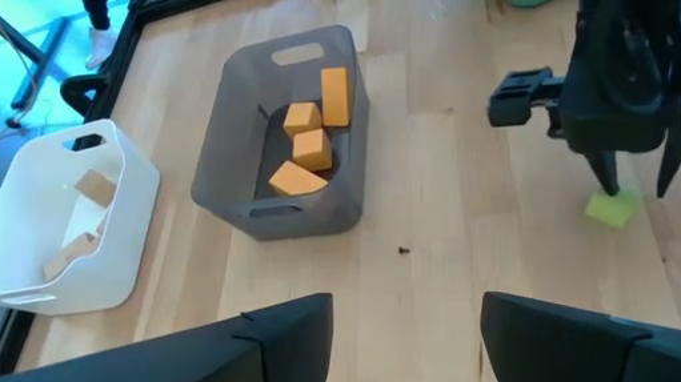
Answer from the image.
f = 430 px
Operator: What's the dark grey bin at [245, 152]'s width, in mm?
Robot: I'd estimate 152mm.
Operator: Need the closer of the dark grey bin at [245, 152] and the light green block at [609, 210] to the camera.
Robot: The light green block, I think.
